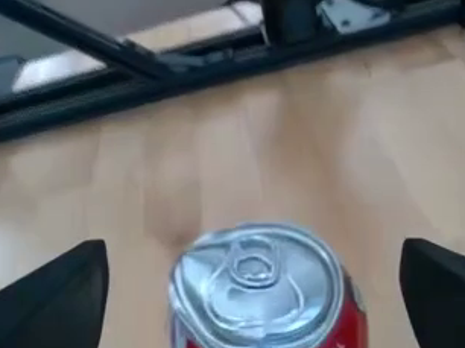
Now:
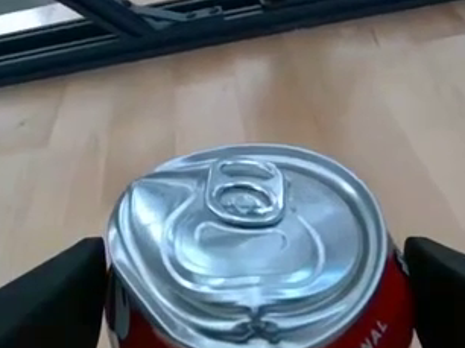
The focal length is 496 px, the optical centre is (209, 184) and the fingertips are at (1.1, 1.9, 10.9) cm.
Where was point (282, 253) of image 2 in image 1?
[277, 304]
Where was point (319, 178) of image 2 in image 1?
[304, 244]
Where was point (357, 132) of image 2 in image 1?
[353, 156]
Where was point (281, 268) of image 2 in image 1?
[277, 314]
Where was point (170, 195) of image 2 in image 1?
[208, 262]
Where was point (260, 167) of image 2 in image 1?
[265, 242]
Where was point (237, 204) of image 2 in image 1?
[250, 271]
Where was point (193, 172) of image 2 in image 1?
[222, 244]
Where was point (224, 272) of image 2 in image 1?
[243, 318]
